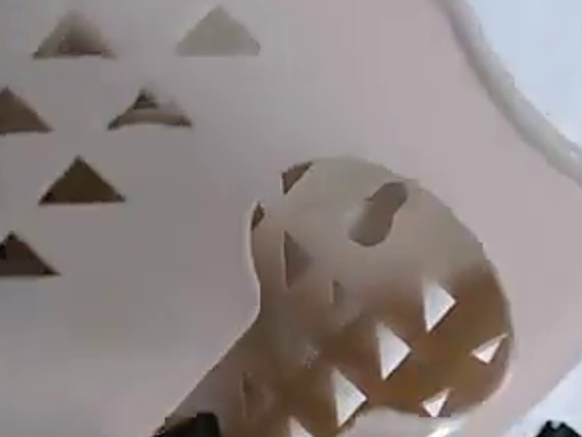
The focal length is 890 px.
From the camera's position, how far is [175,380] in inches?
6.03

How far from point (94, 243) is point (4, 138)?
0.078ft

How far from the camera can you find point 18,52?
157 mm

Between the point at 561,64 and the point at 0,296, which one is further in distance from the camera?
the point at 561,64

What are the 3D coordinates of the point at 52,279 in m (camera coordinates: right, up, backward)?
(-0.041, -0.010, -0.154)

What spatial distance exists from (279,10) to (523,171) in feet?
0.163

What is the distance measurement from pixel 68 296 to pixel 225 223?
0.030 m

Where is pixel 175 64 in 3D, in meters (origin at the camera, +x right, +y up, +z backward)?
(-0.020, 0.026, -0.156)

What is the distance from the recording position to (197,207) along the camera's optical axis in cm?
15.5

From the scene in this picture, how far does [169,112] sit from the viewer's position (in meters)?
0.155

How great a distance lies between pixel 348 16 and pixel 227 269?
47 mm

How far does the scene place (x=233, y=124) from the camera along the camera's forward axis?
155 millimetres

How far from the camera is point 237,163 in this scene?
0.155m

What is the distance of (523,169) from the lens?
15.5 centimetres

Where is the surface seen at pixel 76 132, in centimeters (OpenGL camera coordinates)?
(-3.7, 1.5, -15.5)

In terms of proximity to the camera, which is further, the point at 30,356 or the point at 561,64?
the point at 561,64

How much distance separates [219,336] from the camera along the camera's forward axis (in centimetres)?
15.4

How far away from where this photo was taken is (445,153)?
0.155 meters

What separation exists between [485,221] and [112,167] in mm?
65

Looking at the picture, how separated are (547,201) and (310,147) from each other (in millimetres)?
41
